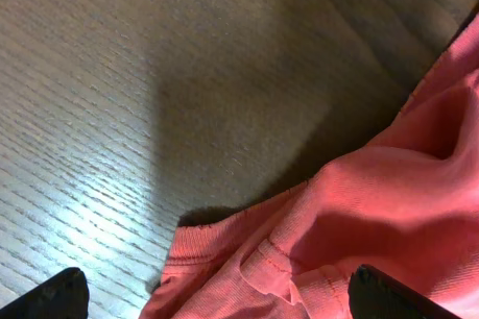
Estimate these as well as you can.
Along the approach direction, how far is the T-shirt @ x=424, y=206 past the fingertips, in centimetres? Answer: 4.8 centimetres
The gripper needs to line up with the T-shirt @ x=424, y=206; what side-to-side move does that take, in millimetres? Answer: Right by 86 millimetres
